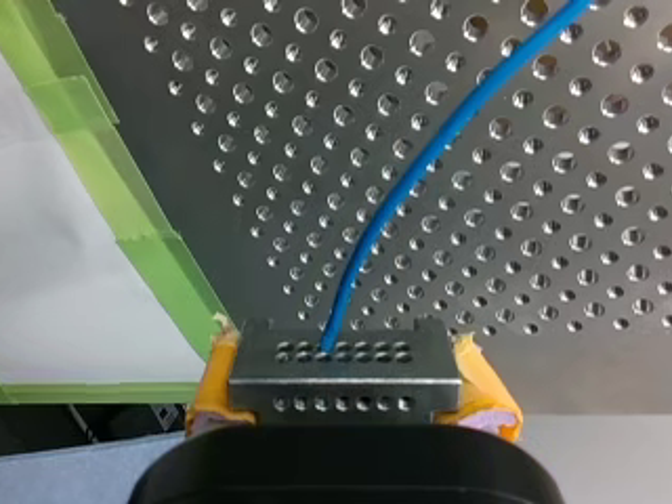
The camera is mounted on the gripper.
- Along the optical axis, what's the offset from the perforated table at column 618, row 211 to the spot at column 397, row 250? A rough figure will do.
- 0.05m
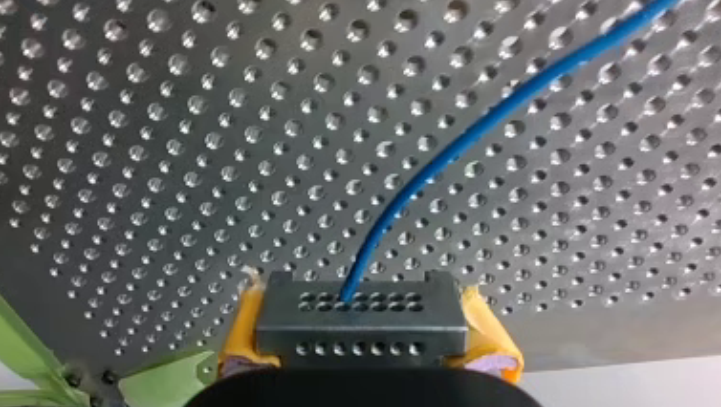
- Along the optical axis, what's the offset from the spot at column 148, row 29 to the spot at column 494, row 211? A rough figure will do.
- 0.06m
